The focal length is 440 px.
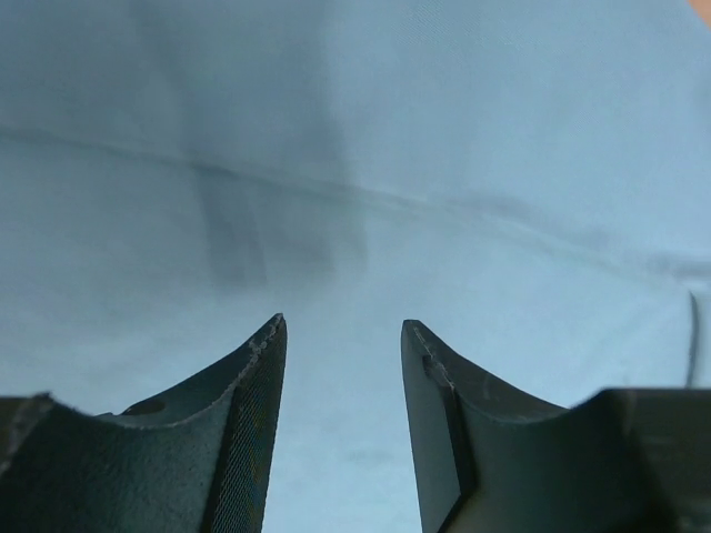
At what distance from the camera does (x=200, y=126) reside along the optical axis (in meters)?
0.131

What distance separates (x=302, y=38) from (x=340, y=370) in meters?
0.137

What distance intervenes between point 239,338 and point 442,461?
0.360ft

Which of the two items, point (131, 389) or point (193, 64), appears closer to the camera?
point (193, 64)

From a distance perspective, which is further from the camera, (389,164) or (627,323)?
(627,323)

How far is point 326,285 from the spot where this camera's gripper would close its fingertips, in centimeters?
3.1

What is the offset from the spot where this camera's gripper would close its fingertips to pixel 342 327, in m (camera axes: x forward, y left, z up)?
(0.041, 0.003, -0.007)

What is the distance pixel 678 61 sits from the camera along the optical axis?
0.190 m

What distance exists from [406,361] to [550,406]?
0.059 meters

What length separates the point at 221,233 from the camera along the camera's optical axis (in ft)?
0.492

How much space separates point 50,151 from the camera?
0.120 meters

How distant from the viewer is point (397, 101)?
0.494 feet

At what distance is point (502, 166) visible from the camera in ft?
0.594

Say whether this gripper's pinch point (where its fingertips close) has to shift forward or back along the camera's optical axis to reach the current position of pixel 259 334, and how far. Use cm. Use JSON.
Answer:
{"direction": "back", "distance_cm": 2.6}

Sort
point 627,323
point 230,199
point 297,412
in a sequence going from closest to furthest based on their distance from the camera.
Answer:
point 230,199, point 297,412, point 627,323

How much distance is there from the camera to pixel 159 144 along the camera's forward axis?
0.424 feet

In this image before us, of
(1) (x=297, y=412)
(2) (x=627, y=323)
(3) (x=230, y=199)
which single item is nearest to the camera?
(3) (x=230, y=199)

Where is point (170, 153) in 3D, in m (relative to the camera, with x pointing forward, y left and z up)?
(0.132, 0.056, 0.035)

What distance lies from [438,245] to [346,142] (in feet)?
0.210

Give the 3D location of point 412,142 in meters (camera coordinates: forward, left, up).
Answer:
(0.160, -0.021, 0.046)

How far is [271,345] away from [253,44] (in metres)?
0.087

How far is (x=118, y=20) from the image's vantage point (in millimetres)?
112

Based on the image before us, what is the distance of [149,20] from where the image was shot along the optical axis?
0.114m

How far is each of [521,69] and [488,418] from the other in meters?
0.147

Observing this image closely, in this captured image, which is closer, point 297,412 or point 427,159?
point 427,159

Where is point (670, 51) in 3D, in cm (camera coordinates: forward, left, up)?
(18.6, -13.5, 9.4)

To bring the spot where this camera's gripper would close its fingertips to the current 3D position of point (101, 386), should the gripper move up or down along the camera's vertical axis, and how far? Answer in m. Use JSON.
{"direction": "down", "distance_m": 0.026}
